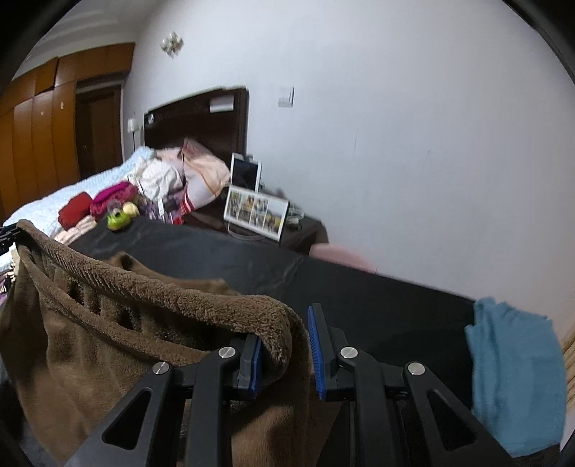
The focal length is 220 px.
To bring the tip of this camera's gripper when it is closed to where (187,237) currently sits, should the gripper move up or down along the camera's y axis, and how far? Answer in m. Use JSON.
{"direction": "up", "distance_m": 0.070}

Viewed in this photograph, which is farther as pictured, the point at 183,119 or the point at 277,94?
the point at 183,119

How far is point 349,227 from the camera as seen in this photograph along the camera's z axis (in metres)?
0.916

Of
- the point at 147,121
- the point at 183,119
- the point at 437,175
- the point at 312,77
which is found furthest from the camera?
the point at 147,121

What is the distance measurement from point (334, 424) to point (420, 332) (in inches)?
7.52

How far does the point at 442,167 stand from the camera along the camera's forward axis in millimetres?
585

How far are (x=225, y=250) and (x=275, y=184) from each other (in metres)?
0.736

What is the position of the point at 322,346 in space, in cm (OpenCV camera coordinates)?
(1.3, 3.7, 8.3)

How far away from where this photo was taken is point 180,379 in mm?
64

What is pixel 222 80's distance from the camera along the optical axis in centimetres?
96.5

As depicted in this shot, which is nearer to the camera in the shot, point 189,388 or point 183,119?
point 189,388

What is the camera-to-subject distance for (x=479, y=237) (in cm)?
58.3

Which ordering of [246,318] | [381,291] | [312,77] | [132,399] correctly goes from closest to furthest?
[132,399] → [246,318] → [381,291] → [312,77]

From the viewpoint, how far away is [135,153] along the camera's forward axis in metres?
1.367

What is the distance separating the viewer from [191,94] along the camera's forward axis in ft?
3.719

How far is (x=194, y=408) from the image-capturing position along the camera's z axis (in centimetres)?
4.9

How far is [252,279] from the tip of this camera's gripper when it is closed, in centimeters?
23.4

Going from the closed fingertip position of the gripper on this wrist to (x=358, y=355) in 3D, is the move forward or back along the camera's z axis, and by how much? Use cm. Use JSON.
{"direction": "back", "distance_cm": 5.3}

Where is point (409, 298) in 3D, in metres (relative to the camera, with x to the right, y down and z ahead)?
(0.205, 0.077, 0.339)

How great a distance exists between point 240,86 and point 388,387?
1311 millimetres

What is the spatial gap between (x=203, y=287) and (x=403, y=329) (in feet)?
0.974

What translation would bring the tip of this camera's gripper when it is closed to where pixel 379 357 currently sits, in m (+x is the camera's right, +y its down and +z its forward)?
(0.113, 0.095, 0.117)

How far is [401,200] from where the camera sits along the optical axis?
73.3 centimetres

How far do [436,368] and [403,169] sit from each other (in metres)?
0.676

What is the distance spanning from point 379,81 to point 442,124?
27.3cm

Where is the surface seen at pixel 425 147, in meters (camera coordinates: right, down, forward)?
(0.462, -0.364, 0.594)

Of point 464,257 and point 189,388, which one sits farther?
point 464,257
